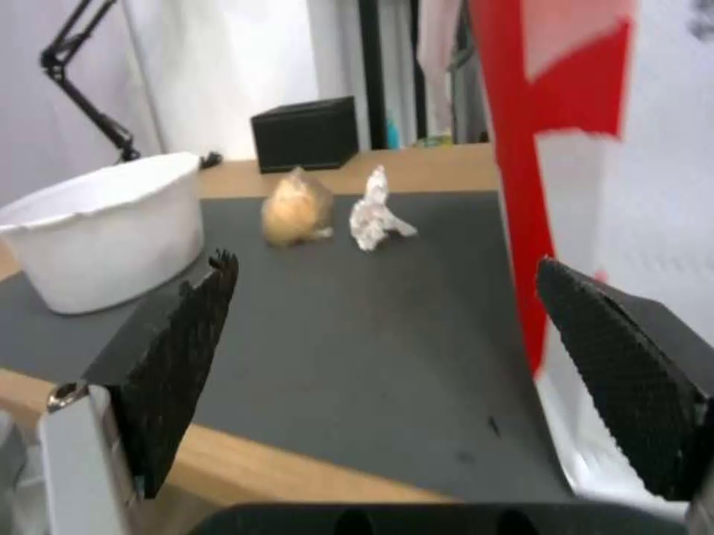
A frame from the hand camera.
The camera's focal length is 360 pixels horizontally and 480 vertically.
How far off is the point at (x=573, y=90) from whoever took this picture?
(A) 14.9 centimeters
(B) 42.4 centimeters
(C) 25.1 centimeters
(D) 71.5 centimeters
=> A
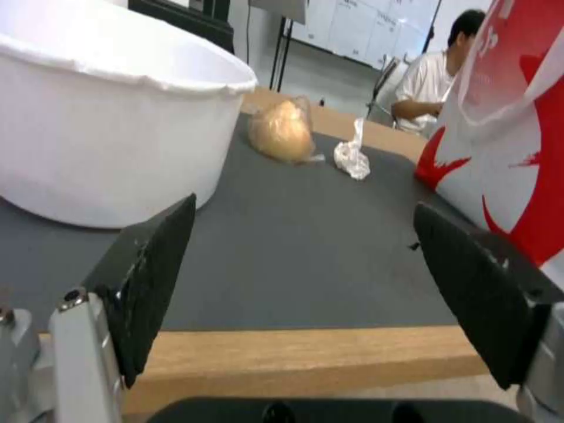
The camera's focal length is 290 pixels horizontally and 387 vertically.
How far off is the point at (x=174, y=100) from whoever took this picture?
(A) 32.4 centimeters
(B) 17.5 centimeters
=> B
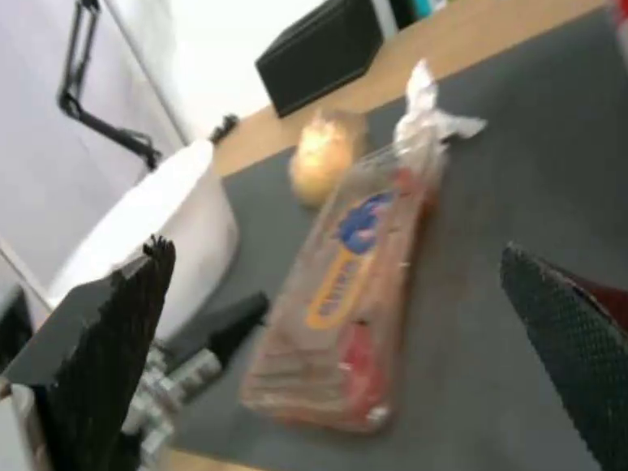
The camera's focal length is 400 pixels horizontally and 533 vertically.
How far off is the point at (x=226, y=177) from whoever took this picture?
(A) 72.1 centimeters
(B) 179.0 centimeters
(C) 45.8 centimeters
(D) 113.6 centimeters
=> A
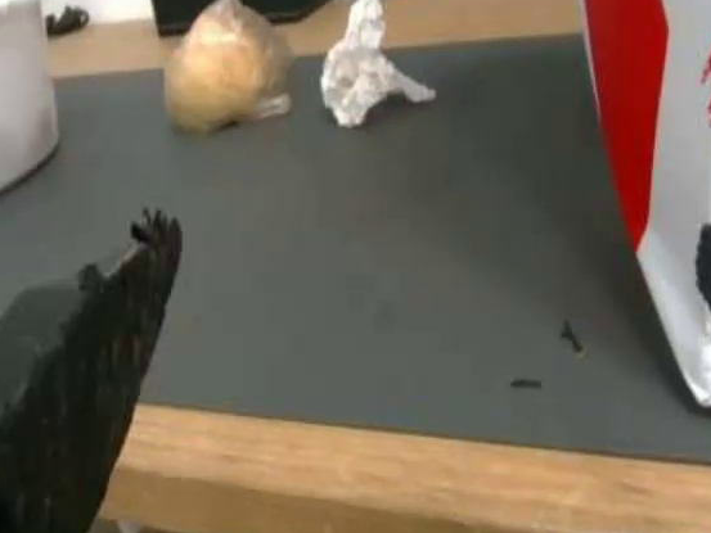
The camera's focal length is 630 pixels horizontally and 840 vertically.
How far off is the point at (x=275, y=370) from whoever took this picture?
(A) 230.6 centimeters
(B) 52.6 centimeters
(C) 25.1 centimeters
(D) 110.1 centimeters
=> C
